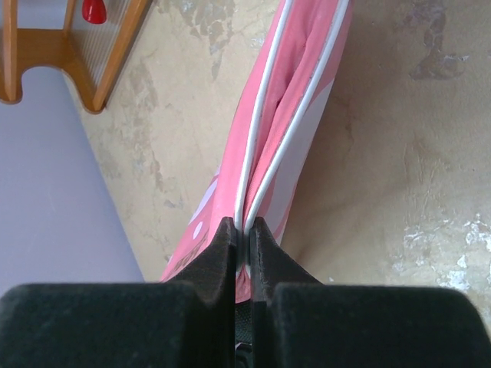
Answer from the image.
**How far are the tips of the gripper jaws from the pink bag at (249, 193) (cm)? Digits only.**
2.2

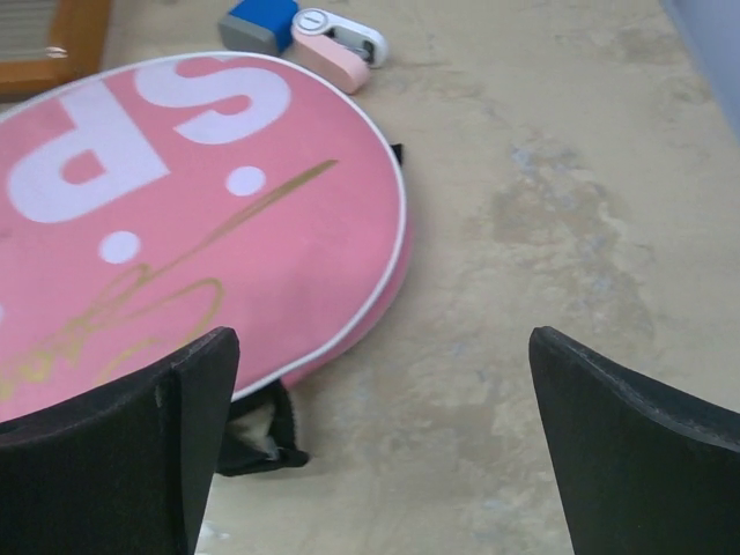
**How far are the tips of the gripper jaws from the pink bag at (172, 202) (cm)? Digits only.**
16.6

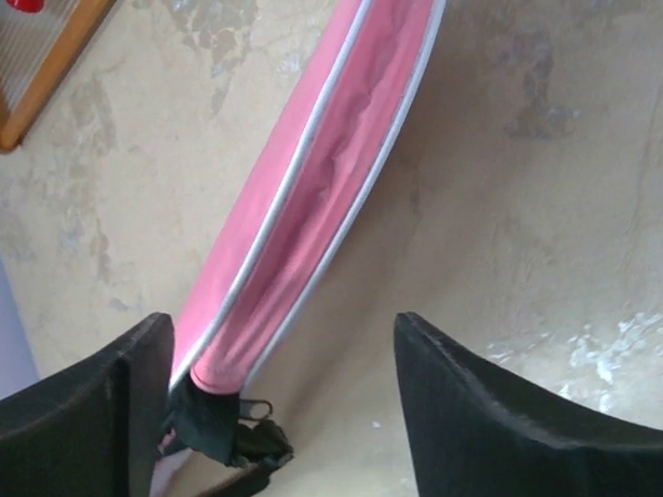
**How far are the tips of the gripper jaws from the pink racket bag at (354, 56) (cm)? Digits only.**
9.2

